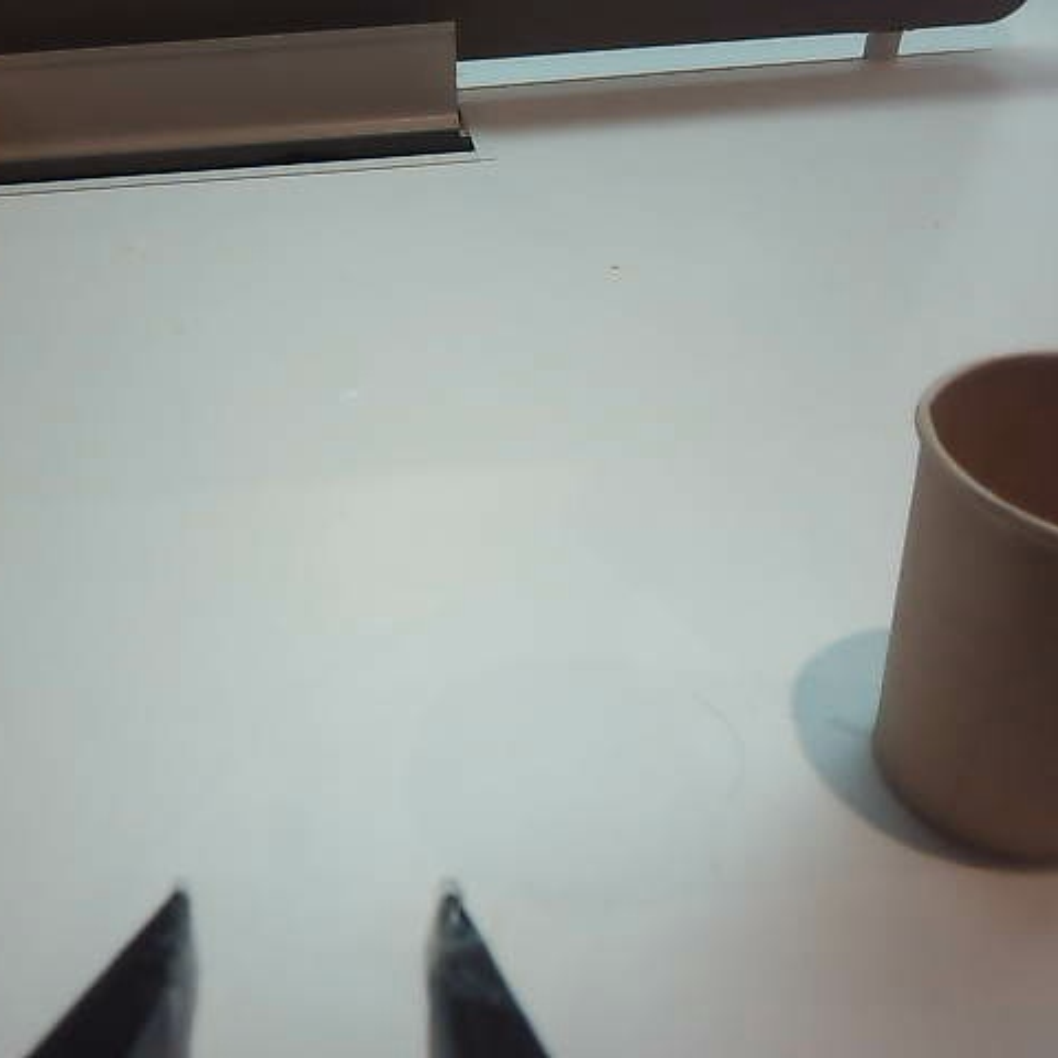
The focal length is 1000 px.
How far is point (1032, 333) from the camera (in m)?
0.410
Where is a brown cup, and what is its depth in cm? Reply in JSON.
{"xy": [999, 607], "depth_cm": 18.8}
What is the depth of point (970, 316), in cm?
42.5
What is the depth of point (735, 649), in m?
0.280
